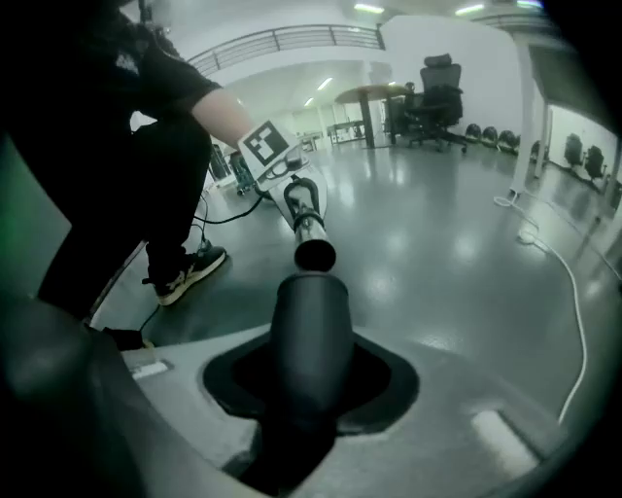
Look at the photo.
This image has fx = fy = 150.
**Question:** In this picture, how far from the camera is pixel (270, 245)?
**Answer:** ~0.48 metres.

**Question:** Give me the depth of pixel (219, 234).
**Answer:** ~0.72 metres.

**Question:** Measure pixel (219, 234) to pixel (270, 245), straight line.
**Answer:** ~0.44 metres.

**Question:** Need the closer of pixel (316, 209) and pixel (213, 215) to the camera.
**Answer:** Pixel (316, 209).

